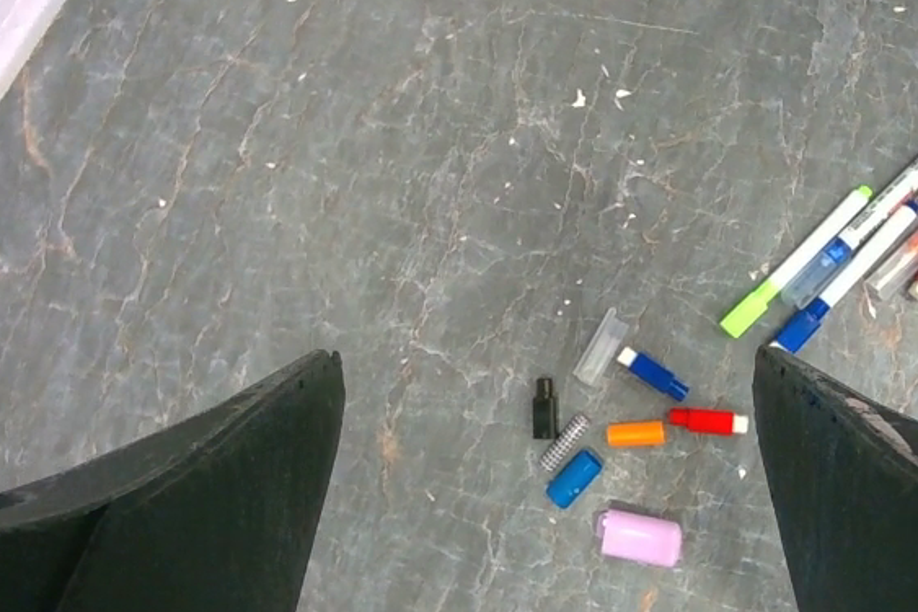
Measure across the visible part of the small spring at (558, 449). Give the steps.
Physical size ≈ 3.6 cm
Edge pixels: (543, 469), (585, 417)
Size in pixels = √((585 - 543)² + (469 - 417)²) = 67 px
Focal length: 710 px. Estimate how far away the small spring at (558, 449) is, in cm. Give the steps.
Distance = focal length × physical size / size in pixels = 710 × 3.6 / 67 = 38.1 cm
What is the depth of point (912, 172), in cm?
36.8
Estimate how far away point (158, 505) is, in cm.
7.9
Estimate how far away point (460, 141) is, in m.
0.422
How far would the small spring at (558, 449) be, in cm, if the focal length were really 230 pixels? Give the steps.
Distance = focal length × physical size / size in pixels = 230 × 3.6 / 67 = 12.4 cm
